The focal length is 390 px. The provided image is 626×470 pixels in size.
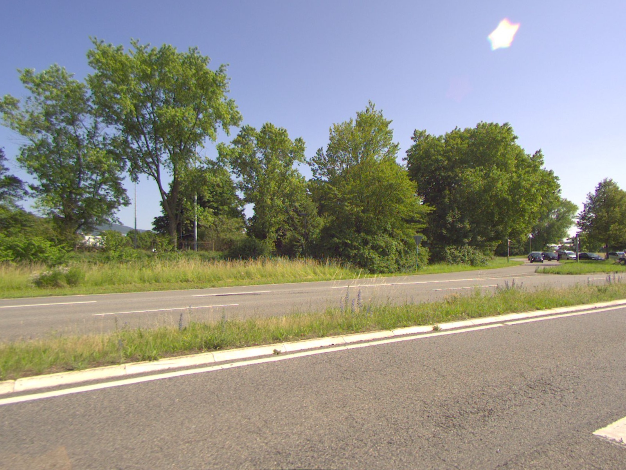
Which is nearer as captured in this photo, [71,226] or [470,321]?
[470,321]

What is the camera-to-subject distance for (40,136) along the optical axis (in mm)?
27424

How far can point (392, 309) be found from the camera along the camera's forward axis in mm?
7579

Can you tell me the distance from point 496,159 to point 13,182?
45967mm

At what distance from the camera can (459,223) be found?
129ft

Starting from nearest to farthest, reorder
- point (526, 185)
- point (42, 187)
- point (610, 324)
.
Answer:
point (610, 324), point (42, 187), point (526, 185)

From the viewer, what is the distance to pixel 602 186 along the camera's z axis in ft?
159

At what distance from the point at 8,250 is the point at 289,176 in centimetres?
2252

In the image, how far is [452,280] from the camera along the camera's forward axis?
1834 cm

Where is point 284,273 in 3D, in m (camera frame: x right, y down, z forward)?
(-1.67, 2.18, 22.35)

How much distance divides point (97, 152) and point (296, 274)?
659 inches

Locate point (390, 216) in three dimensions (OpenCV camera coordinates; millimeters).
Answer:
(5652, -1325, 28317)

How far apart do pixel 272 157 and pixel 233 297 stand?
83.8 feet

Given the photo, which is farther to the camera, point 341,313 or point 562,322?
point 562,322

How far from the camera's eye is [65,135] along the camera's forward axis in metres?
26.3

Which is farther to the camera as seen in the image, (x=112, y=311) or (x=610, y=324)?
(x=112, y=311)

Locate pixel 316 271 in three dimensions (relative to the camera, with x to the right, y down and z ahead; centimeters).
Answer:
(23, 217, 2389)

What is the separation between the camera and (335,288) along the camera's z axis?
48.5 ft

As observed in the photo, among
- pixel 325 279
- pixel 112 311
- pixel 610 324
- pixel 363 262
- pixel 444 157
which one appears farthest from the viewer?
pixel 444 157

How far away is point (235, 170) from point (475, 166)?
85.9ft

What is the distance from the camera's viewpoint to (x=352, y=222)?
2893 cm

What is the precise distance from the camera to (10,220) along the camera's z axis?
25.4 meters

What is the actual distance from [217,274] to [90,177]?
18924 mm
